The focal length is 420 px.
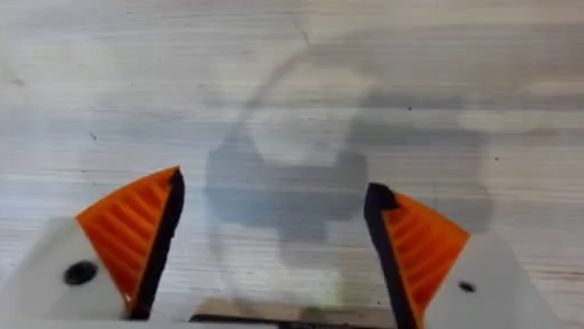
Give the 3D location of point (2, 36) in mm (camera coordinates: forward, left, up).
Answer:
(279, 199, 88)

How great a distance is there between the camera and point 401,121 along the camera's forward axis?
0.269 meters

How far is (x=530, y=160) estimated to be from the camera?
0.879 feet

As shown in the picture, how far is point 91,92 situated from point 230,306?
0.181m

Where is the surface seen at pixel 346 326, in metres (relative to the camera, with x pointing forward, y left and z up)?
(0.297, -0.038, -0.113)

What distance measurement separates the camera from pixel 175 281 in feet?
1.004

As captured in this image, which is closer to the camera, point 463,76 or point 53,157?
point 463,76

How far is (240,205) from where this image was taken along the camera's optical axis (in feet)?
0.950

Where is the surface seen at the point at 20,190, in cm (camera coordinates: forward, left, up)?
(30.2, 20.2, -1.9)

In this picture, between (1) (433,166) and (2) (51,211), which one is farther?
(2) (51,211)

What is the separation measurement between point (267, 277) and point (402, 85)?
0.523ft

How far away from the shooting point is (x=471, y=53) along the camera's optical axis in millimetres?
258

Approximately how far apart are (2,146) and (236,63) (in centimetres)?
18.4

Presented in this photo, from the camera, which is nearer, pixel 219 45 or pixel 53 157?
pixel 219 45

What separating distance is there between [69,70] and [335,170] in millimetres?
193

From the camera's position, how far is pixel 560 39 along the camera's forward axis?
253mm

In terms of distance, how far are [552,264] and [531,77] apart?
4.76 inches

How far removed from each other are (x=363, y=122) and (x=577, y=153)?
129 mm

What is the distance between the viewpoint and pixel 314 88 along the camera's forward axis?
269mm

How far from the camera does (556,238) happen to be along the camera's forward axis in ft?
0.908

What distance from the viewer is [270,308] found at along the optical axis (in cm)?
30.4
